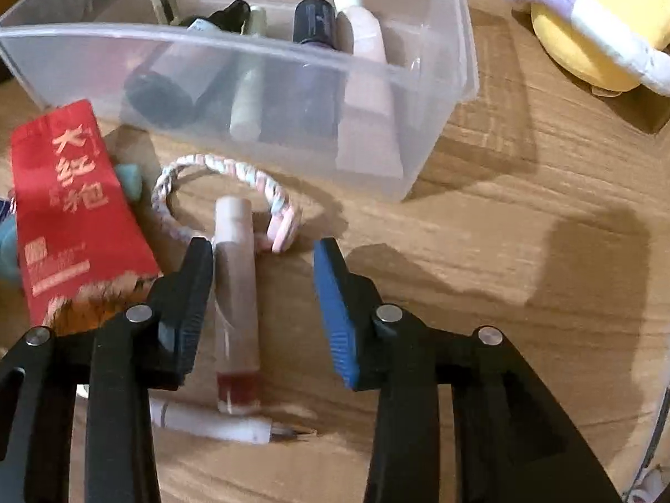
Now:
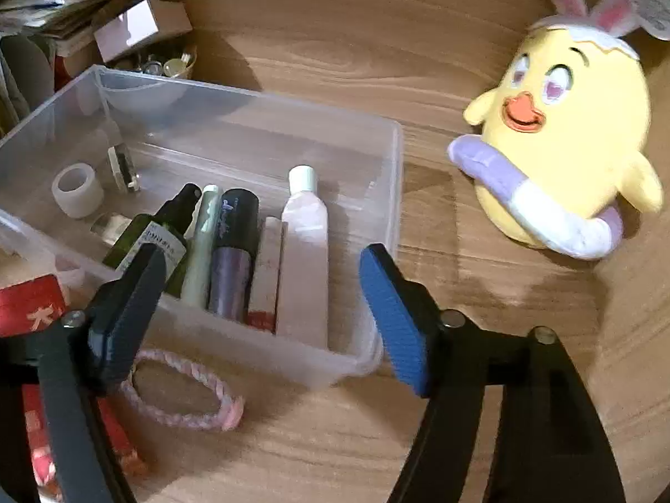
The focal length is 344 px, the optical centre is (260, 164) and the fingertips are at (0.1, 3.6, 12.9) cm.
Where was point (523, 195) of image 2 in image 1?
[584, 5]
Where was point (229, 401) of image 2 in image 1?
[281, 205]
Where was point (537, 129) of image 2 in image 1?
out of view
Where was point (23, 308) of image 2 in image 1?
[49, 135]
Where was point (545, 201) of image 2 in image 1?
[607, 15]
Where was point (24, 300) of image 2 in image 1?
[51, 127]
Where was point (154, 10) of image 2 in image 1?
out of view
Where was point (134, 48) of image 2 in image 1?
out of view
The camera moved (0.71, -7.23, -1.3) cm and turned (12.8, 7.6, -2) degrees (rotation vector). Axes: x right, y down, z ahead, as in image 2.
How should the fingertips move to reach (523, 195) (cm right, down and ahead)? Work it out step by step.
Same point in image 1: (584, 5)
Lens distortion: too large to triangulate
Estimated depth ≈ 16.2 cm
Right of the camera ≈ 15.9 cm
Down from the camera ≈ 1.8 cm
From the fingertips = (right, down, depth) − fingertips = (15.9, 1.8, 16.2) − (0.1, 3.6, 12.9) = (15.8, -1.8, 3.3) cm
If I closed now, would that point be between the fingertips? no
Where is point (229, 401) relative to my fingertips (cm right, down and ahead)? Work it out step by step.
Same point in image 1: (281, 205)
Lens distortion: too large to triangulate
Estimated depth ≈ 15.4 cm
Right of the camera ≈ -1.6 cm
Down from the camera ≈ 12.8 cm
From the fingertips = (right, down, depth) − fingertips = (-1.6, 12.8, 15.4) − (0.1, 3.6, 12.9) = (-1.7, 9.2, 2.5) cm
If I closed now, would that point be between the fingertips? no
